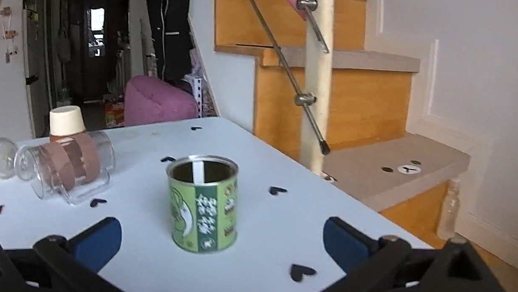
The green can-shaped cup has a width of 65 millimetres.
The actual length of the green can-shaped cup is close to 106 millimetres.
